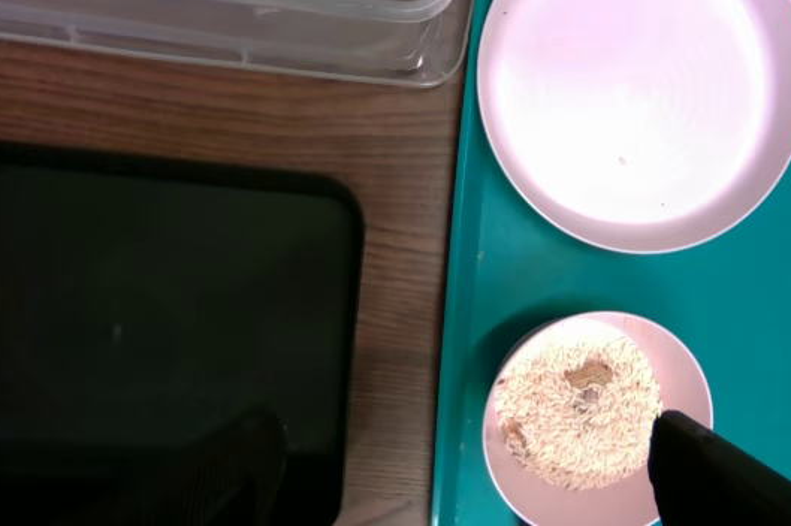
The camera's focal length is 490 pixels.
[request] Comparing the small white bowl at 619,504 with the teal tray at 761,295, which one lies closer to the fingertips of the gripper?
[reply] The small white bowl.
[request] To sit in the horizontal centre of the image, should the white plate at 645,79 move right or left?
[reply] Left.
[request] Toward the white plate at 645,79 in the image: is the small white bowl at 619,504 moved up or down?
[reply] Up.
